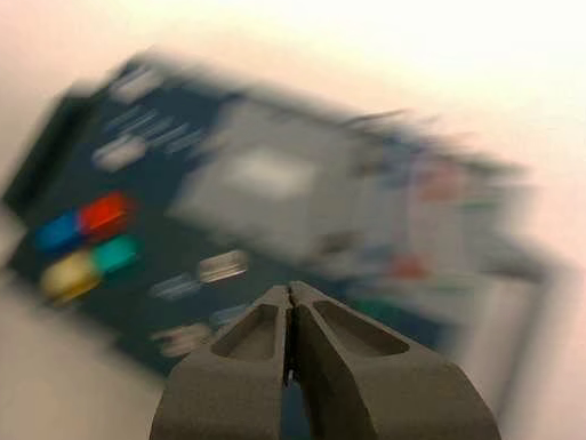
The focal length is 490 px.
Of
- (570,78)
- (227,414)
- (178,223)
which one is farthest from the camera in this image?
(570,78)

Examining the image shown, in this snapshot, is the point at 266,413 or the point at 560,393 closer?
the point at 266,413

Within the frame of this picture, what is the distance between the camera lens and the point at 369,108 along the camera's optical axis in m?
0.45

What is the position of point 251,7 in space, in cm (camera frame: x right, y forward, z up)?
(-4.4, 50.2, 22.3)

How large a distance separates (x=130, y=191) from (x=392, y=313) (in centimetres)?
20.1

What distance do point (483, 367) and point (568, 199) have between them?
0.16 m

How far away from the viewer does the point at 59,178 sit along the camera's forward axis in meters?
0.36

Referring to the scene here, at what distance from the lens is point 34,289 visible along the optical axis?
336 millimetres

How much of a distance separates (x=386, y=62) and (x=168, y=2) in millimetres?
247

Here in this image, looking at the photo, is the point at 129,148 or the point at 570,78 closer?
the point at 129,148

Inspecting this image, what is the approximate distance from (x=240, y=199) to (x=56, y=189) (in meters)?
0.14

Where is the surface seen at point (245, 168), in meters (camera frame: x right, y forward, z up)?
(-0.035, 0.348, 0.037)

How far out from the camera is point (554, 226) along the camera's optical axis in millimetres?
397

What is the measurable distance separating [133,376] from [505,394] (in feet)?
0.94

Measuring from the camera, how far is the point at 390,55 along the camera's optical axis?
46.3 centimetres

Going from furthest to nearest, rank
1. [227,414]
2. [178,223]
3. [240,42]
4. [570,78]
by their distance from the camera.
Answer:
1. [240,42]
2. [570,78]
3. [178,223]
4. [227,414]

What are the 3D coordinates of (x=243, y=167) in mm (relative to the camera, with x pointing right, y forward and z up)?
(-36, 349, 38)

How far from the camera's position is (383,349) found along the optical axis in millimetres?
94

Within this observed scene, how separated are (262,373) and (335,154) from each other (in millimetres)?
274

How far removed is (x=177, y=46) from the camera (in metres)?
0.50

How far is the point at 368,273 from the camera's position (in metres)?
0.31

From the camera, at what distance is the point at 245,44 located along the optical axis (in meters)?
0.49

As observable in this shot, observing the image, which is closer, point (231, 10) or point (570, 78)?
point (570, 78)
